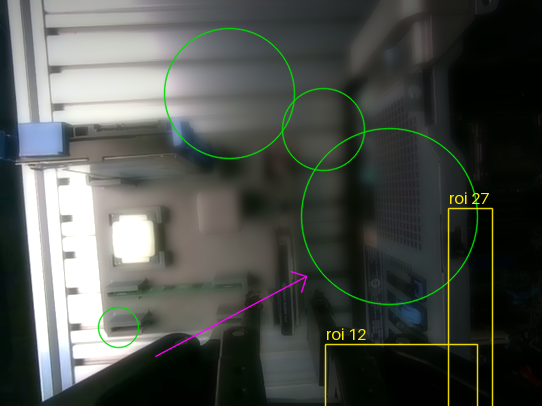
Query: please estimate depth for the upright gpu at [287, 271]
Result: 11.2 inches
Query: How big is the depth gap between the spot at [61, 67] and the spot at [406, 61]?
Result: 5.3 inches
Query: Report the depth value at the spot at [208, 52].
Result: 14.0 inches
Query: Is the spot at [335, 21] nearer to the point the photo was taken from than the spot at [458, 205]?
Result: no
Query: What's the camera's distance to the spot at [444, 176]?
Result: 7.8 inches
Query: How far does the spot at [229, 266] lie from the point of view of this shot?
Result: 14.1 inches
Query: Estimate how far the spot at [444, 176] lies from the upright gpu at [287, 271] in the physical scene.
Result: 5.7 inches
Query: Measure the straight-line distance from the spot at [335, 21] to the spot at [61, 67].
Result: 11.8 inches
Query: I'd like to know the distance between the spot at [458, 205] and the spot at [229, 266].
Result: 9.2 inches
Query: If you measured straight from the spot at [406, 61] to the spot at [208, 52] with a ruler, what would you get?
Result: 8.6 inches
